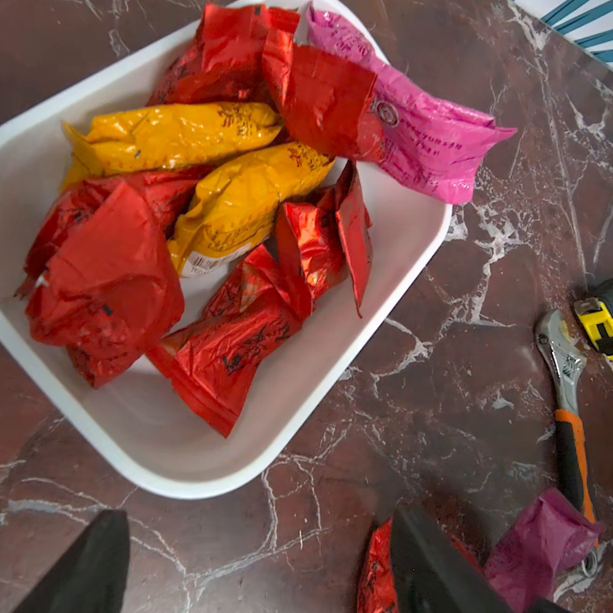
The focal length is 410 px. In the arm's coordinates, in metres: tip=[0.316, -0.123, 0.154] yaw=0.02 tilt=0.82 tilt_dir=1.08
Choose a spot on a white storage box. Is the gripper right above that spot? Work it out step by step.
White storage box: pixel (208, 468)
Spot straight below the gripper: (169, 469)
Offset right in the image ≈ 0.020 m
Offset up in the image ≈ -0.002 m
Image right, in the arm's axes = (cos(yaw), sin(yaw)) = (cos(0.02), sin(0.02)) = (1.000, 0.020)
Image up, in the arm's axes = (-sin(yaw), cos(yaw)) = (-0.020, 1.000)
Move = offset right × image right + offset up × image up = 0.020 × (1.000, 0.020) + (-0.002) × (-0.020, 1.000) = (0.020, -0.002) m
Target = tip + move = (0.316, -0.123) + (0.020, -0.002) = (0.336, -0.125) m
Distance to move = √(0.020² + (-0.002)²) = 0.02010 m
Lined up (within 0.02 m)? 0.02010 ≥ 0.02, so no
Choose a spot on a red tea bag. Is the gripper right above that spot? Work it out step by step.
Red tea bag: pixel (106, 303)
Spot straight below the gripper: (169, 469)
Offset right in the image ≈ -0.027 m
Offset up in the image ≈ 0.061 m
Image right, in the arm's axes = (cos(yaw), sin(yaw)) = (cos(0.02), sin(0.02)) = (1.000, 0.020)
Image up, in the arm's axes = (-sin(yaw), cos(yaw)) = (-0.020, 1.000)
Move = offset right × image right + offset up × image up = -0.027 × (1.000, 0.020) + 0.061 × (-0.020, 1.000) = (-0.028, 0.060) m
Target = tip + move = (0.316, -0.123) + (-0.028, 0.060) = (0.288, -0.063) m
Distance to move = √((-0.028)² + 0.060²) = 0.066 m
Lined up (within 0.02 m)? 0.066 ≥ 0.02, so no
